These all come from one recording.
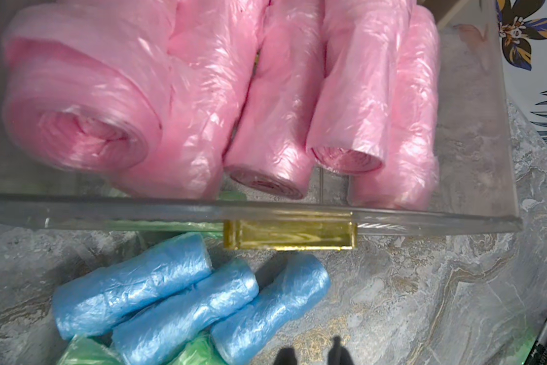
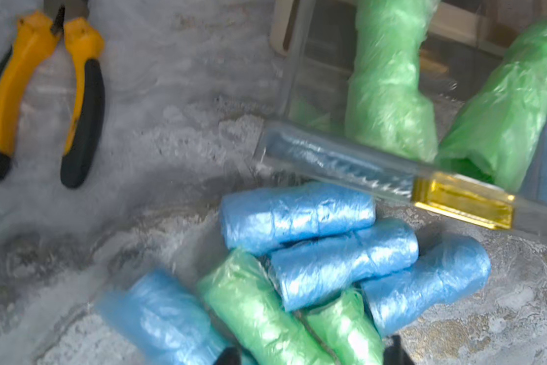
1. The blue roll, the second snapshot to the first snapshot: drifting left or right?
left
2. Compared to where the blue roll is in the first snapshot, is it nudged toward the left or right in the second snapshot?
right
